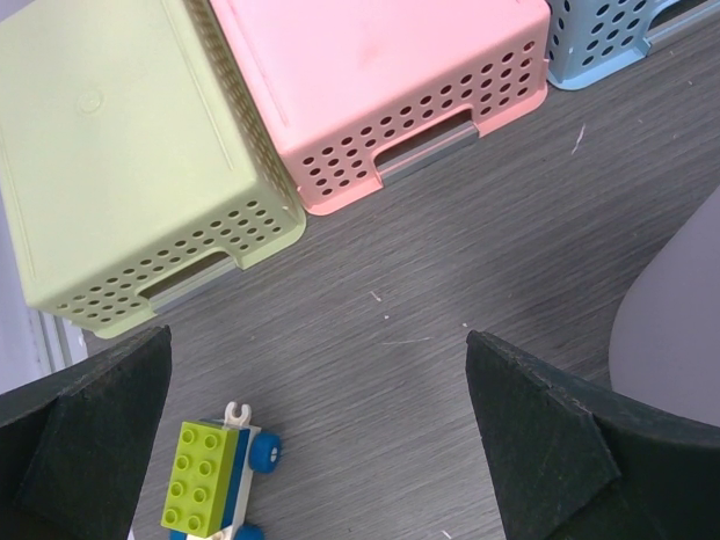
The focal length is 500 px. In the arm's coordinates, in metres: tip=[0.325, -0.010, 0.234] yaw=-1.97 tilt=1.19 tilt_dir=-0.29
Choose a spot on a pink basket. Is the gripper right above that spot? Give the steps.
Pink basket: at (361, 70)
Where the gripper would land: (405, 395)
Offset right in the image ~ -0.008 m
Offset up in the image ~ 0.201 m
Image right, in the arm's axes = (cos(yaw), sin(yaw)) = (cos(-1.97), sin(-1.97)) = (-0.389, -0.921)
Image up, in the arm's axes = (-sin(yaw), cos(yaw)) = (0.921, -0.389)
Move = offset right * image right + offset up * image up = -0.008 * (-0.389, -0.921) + 0.201 * (0.921, -0.389) = (0.188, -0.071) m
New position = tip + move = (0.325, -0.010) + (0.188, -0.071) = (0.513, -0.081) m
Distance to move = sqrt(0.188**2 + (-0.071)**2) = 0.201 m
Lined up (within 0.02 m)? 0.201 >= 0.02, so no
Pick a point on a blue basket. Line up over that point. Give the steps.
Blue basket: at (601, 28)
Where the gripper would land: (405, 395)
Offset right in the image ~ 0.148 m
Offset up in the image ~ 0.232 m
Image right, in the arm's axes = (cos(yaw), sin(yaw)) = (cos(-1.97), sin(-1.97)) = (-0.389, -0.921)
Image up, in the arm's axes = (-sin(yaw), cos(yaw)) = (0.921, -0.389)
Move = offset right * image right + offset up * image up = 0.148 * (-0.389, -0.921) + 0.232 * (0.921, -0.389) = (0.156, -0.227) m
New position = tip + move = (0.325, -0.010) + (0.156, -0.227) = (0.481, -0.237) m
Distance to move = sqrt(0.156**2 + (-0.227)**2) = 0.275 m
Already lined up (within 0.02 m)? 0.275 >= 0.02, so no
